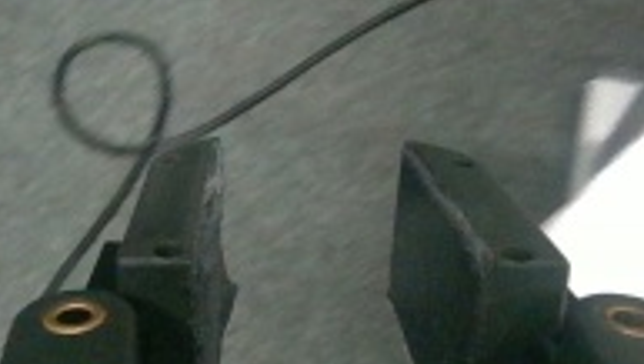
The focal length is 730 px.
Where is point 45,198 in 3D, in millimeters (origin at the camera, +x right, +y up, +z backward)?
(-333, -20, -838)

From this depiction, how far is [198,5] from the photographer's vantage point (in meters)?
0.94

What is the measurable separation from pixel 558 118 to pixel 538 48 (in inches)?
3.80

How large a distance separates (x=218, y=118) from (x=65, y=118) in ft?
0.65

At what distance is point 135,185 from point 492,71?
17.47 inches

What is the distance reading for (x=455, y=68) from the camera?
0.89m

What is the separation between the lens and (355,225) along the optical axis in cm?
80.8

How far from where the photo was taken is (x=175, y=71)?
2.960 feet

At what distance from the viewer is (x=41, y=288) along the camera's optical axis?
0.79 metres

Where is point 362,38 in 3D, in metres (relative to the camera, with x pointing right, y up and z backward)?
(0.047, 0.178, -0.911)

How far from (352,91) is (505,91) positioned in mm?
178

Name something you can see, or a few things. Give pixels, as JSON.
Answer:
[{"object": "looping black cable", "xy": [111, 88]}]

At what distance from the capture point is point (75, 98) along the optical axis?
2.933 ft

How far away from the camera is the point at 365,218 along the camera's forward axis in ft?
2.66

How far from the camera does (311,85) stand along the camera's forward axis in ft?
2.90
